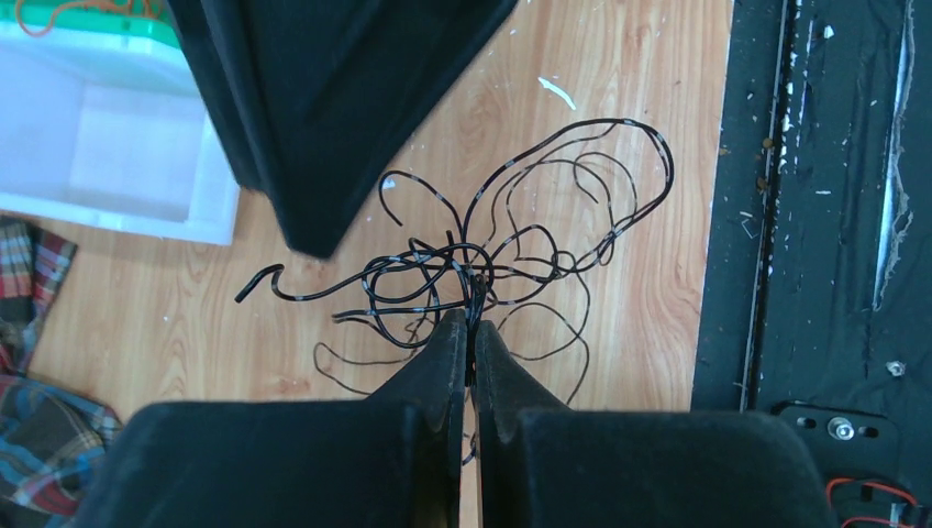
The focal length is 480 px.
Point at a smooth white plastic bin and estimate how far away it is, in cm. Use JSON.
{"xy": [114, 164], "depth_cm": 37.9}
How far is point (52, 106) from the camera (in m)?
0.361
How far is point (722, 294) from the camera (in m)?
0.329
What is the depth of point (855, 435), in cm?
29.3
